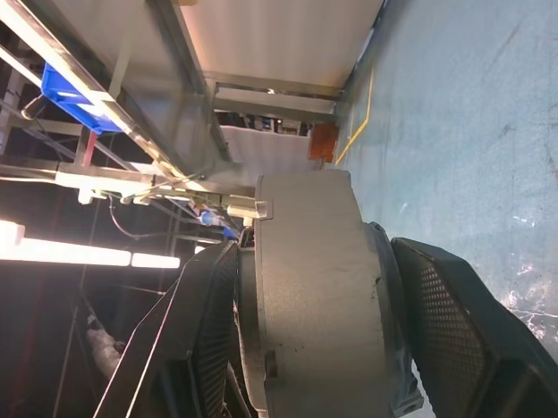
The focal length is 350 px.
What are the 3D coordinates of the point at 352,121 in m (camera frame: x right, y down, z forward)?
(0.172, -0.205, 0.825)

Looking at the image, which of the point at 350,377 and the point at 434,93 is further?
the point at 434,93

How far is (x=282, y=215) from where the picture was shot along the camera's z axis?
93 mm

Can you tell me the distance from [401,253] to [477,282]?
0.073ft

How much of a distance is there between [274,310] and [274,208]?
28mm

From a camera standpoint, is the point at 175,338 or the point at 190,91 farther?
the point at 190,91

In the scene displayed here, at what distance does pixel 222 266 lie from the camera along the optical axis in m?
0.082

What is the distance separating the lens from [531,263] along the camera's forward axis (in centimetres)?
18.5

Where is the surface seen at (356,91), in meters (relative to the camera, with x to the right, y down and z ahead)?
(0.182, -0.277, 0.834)

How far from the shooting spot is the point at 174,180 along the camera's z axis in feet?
3.160

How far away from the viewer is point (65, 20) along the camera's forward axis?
433 millimetres

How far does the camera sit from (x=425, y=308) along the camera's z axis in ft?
0.254

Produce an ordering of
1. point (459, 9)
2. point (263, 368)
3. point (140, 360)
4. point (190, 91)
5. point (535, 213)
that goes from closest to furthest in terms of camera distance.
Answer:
point (140, 360) → point (263, 368) → point (535, 213) → point (459, 9) → point (190, 91)

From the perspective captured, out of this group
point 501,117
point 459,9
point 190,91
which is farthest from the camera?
point 190,91

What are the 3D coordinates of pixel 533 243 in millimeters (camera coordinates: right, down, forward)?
(134, 18, 186)

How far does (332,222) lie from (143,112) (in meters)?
0.705

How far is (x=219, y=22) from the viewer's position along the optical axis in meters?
0.820

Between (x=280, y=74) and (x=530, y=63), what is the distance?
2.669ft

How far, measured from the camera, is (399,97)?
0.482 m

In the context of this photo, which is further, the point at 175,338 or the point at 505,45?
the point at 505,45

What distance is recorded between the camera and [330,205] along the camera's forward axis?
9.5cm

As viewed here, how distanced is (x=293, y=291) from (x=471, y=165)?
22.9cm
